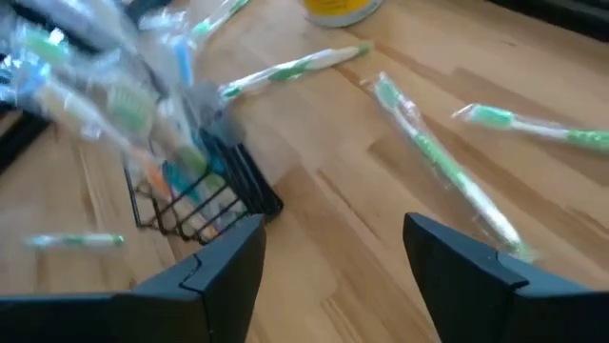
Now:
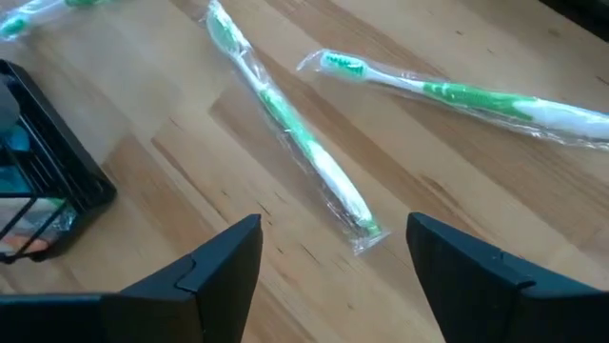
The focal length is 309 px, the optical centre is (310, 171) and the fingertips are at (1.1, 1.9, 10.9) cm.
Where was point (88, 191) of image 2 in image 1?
[268, 200]
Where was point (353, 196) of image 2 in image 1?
[500, 219]
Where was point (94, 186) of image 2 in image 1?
[271, 197]
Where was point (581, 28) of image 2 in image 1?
out of view
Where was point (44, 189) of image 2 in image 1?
[242, 192]
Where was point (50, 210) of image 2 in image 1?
[238, 212]
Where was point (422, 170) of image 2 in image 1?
[570, 203]
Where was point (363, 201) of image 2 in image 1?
[509, 224]
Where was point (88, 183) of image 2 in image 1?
[268, 194]
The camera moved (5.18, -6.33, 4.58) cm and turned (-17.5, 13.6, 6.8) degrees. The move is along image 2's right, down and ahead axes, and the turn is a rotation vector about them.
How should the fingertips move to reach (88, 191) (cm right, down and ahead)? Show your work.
Same point in image 1: (268, 200)
Lens distortion: small
Without the rotation = (268, 200) rotated by (17.5, -13.6, -6.8) degrees = (186, 113)
Parallax in x = 186 - 88 = 98 px
Pixels from centre = 186 - 310 = -124 px
Depth = (focal length * move right - pixels from centre * move ahead) / parallax = (309 * 5.18 - (-124) * 4.58) / 98 = (1600.62 - (-567.92)) / 98 = 2168.54 / 98 = 22.1 cm
Right of the camera: about -16.1 cm
Down from the camera: about 1.4 cm
From the fingertips = (right, down, depth) - fingertips = (-16.1, 1.4, 22.1) - (1.1, 1.9, 10.9) = (-17.2, -0.5, 11.2) cm
Between the fingers? no
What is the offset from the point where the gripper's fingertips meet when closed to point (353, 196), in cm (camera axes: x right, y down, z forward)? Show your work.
Same point in image 1: (500, 219)
Lens distortion: small
Without the rotation = (500, 219) rotated by (17.5, -13.6, -6.8) degrees = (410, 107)
Parallax in y = 107 - 196 = -89 px
Pixels from centre = 107 - 171 = -64 px
Depth = (focal length * move down - pixels from centre * move ahead) / parallax = (309 * (-6.33) - (-64) * 4.58) / (-89) = (-1955.97 - (-293.12)) / (-89) = -1662.85 / (-89) = 18.7 cm
Right of the camera = (x - centre x) * depth / focal length = (353 - 310) * 18.7 / 309 = 2.6 cm
Down from the camera = (y - centre y) * depth / focal length = (196 - 171) * 18.7 / 309 = 1.5 cm
From the fingertips = (right, down, depth) - fingertips = (2.6, 1.5, 18.7) - (1.1, 1.9, 10.9) = (1.5, -0.4, 7.8) cm
Between the fingers? no
